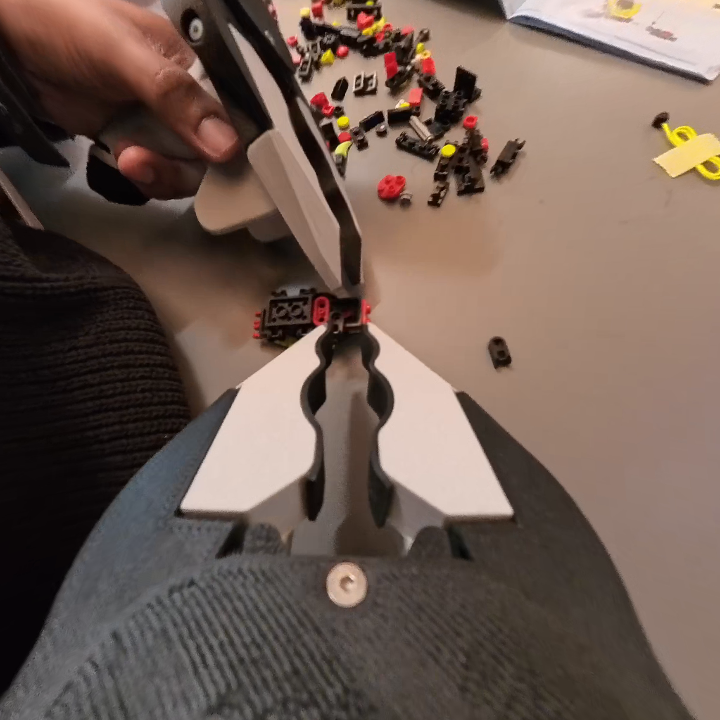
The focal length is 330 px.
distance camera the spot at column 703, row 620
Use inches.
5.1 inches
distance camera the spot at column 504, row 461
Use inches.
3.0 inches
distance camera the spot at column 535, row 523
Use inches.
2.5 inches
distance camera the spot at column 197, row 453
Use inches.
2.9 inches
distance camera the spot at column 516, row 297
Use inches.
7.0 inches
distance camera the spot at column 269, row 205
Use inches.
5.5 inches
